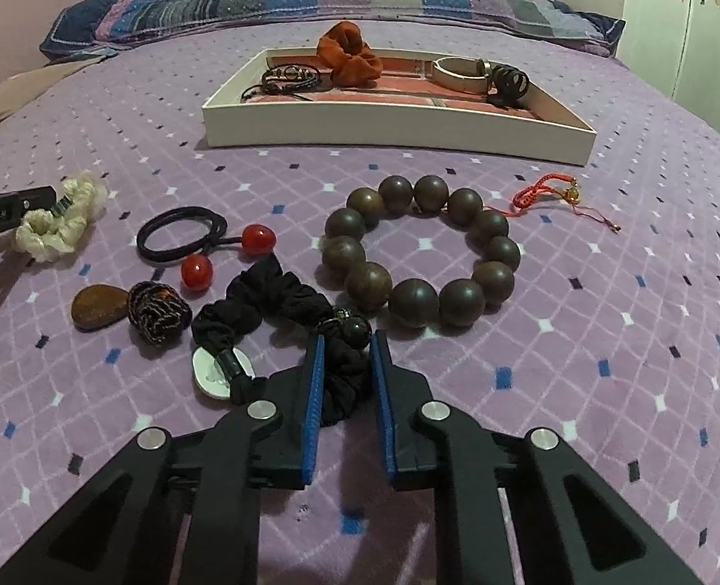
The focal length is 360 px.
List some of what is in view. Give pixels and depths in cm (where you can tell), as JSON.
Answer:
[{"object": "black scrunchie", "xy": [279, 301], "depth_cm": 13.7}, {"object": "white pendant", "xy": [216, 373], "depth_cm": 11.6}, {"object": "red cord charm", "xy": [553, 188]}, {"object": "pillow", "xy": [320, 3], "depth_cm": 80.3}, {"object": "brown bead bracelet", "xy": [421, 251]}, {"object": "orange scrunchie", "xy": [346, 52], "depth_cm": 35.1}]

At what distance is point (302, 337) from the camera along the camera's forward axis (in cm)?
13.8

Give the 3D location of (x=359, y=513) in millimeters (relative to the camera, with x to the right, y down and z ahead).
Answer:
(1, 68, 95)

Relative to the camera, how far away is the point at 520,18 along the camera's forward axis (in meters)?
0.84

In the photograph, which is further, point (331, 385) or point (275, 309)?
point (275, 309)

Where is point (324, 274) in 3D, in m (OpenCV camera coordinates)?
(-0.016, -0.008, 0.160)

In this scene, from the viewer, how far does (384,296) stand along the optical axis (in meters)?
0.14

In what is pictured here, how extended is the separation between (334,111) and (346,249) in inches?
5.32

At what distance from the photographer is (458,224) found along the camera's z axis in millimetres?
184

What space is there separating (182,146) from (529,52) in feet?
2.65

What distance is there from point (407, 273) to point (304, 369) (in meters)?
0.08

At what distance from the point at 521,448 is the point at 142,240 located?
7.64 inches

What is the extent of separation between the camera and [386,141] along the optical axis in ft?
0.81

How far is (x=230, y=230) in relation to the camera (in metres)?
0.18

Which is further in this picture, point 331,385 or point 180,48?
point 180,48

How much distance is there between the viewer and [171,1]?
32.69 inches

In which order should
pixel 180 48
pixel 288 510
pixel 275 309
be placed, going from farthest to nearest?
pixel 180 48 > pixel 275 309 > pixel 288 510

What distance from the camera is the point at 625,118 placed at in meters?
0.38
